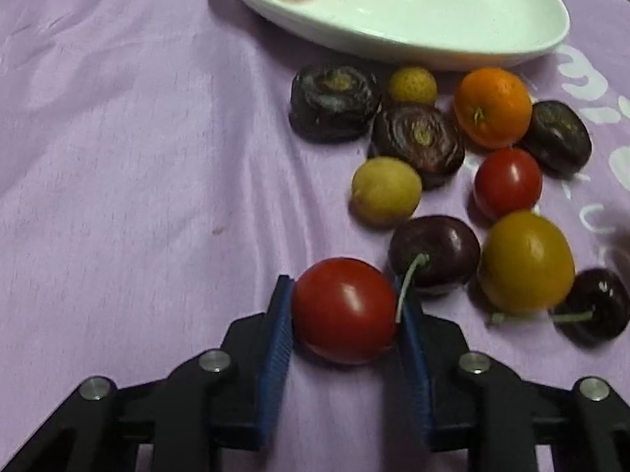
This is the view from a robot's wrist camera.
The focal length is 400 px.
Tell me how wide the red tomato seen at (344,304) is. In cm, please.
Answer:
2.8
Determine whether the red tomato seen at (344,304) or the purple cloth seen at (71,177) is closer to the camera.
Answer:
red tomato
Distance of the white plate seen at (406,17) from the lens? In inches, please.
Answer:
9.7
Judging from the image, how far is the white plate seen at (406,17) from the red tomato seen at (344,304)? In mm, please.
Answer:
205
